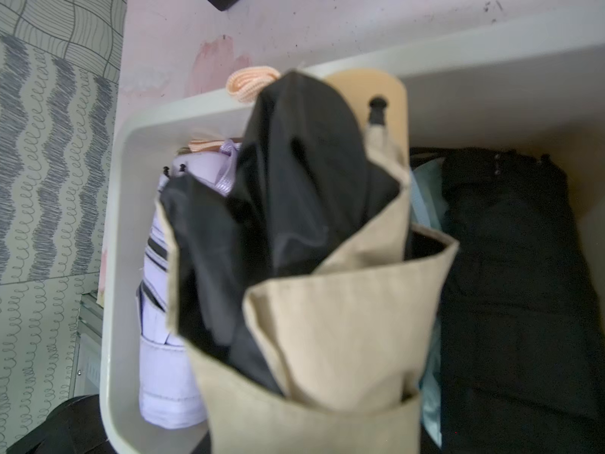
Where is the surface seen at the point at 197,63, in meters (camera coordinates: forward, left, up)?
(0.363, 0.149, 0.217)

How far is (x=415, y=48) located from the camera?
91 millimetres

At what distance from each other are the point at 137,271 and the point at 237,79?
0.155m

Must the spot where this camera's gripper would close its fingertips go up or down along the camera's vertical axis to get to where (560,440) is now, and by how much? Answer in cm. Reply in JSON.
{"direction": "down", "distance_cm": 3.0}

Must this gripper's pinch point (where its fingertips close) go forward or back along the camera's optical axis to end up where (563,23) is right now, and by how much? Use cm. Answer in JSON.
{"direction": "back", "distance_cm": 2.5}

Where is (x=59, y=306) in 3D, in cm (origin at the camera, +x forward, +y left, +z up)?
(49.8, 45.6, -13.9)

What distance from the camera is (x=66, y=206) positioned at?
47.7 cm

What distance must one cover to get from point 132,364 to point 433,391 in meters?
0.204

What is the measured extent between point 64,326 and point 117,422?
1.528 feet

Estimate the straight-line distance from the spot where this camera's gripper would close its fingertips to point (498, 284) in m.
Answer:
0.092

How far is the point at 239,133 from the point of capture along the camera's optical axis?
160mm

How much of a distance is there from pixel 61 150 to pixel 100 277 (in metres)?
0.220

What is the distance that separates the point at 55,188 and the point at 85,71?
0.203 meters

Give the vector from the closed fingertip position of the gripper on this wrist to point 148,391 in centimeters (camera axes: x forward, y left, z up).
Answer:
(6.6, 9.9, -4.5)

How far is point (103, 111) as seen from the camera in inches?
19.65

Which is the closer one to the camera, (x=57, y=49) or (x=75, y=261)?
(x=57, y=49)

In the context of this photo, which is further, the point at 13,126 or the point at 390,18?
the point at 13,126

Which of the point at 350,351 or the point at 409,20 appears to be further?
the point at 409,20

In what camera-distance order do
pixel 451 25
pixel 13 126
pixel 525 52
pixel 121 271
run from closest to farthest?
pixel 525 52 < pixel 121 271 < pixel 451 25 < pixel 13 126

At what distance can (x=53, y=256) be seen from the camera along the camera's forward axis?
18.72 inches

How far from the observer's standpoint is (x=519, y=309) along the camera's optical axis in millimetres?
109

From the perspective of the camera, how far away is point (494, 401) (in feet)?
0.356

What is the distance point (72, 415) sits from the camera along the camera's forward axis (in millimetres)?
280

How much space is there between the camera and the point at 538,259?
0.112 metres

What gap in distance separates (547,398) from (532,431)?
0.014 meters

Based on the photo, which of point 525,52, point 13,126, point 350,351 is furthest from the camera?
point 13,126

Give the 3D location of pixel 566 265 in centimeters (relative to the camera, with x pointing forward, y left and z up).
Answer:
(11.1, -12.0, -1.6)
